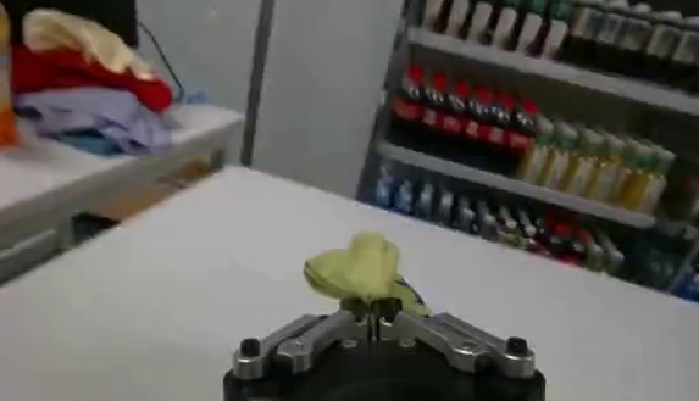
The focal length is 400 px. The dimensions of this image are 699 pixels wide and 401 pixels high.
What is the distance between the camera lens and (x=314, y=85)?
188.0 cm

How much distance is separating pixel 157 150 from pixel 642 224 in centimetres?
139.0

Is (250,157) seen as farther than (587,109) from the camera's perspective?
Yes

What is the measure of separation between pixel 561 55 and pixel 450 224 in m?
0.624

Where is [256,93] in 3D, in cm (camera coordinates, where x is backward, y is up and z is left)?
(-193.3, 51.5, 44.5)

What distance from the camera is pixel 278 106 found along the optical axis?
6.389 ft

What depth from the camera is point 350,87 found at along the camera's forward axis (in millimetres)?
1843

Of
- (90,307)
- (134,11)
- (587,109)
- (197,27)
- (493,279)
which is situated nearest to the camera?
(90,307)

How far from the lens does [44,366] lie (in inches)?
10.45

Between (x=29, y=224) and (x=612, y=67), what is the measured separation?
143.9 cm

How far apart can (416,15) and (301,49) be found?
73.7 centimetres

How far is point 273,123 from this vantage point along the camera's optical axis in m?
1.979

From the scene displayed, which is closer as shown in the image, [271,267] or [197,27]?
[271,267]

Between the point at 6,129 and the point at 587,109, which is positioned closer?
the point at 6,129

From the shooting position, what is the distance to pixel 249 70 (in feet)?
6.251

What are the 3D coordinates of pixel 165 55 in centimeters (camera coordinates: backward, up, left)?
(-194.9, 70.6, 89.6)

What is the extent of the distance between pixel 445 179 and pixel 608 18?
27.17 inches

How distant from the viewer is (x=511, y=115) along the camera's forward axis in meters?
1.258

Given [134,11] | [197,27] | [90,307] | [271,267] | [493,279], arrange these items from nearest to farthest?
[90,307] → [271,267] → [493,279] → [134,11] → [197,27]

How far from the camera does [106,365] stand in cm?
27.7

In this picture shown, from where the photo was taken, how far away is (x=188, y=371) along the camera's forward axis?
0.943 feet

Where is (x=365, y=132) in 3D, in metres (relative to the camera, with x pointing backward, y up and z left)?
(-1.894, 0.319, -0.074)

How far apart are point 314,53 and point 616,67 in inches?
46.49
